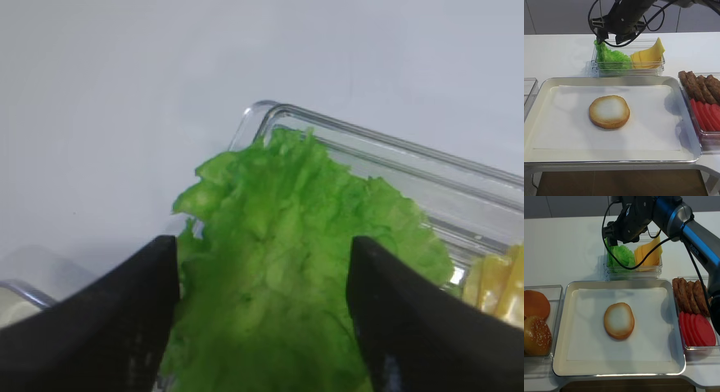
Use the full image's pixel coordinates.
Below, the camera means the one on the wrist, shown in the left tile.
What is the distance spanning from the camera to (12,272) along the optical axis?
0.842 feet

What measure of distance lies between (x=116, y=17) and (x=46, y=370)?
298 mm

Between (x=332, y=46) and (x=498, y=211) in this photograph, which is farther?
(x=332, y=46)

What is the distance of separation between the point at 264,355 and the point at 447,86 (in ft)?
0.569

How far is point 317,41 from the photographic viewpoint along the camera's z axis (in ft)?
0.829

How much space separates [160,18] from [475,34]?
0.676ft

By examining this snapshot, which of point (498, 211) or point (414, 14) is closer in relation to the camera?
point (498, 211)

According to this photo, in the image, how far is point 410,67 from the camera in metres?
0.234

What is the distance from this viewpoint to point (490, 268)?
0.544 feet

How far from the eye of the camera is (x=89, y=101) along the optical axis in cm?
28.1

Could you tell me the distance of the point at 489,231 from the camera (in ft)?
0.572

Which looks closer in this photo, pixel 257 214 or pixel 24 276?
pixel 257 214

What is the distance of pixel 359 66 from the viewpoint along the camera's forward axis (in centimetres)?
24.1

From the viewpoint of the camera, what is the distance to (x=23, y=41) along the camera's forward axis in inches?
12.34

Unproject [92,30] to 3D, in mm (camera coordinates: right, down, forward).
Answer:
(-127, -114, 299)

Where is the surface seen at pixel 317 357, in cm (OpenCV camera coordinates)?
(2.2, 7.1, 16.3)

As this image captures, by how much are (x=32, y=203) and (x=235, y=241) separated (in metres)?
0.192
